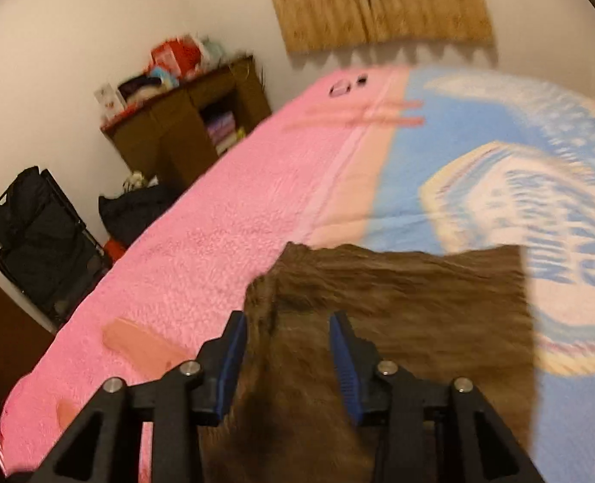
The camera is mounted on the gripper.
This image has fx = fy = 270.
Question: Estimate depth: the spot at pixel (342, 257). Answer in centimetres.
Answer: 18.3 centimetres.

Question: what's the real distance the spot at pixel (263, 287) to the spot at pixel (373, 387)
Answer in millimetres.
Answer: 122 millimetres.

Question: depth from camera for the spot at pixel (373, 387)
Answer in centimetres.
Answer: 6.7 centimetres.

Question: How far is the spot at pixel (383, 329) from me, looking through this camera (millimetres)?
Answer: 139 millimetres.

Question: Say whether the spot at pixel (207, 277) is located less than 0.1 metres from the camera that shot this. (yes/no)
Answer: No.

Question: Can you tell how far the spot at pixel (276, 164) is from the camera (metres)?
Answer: 0.349 metres.

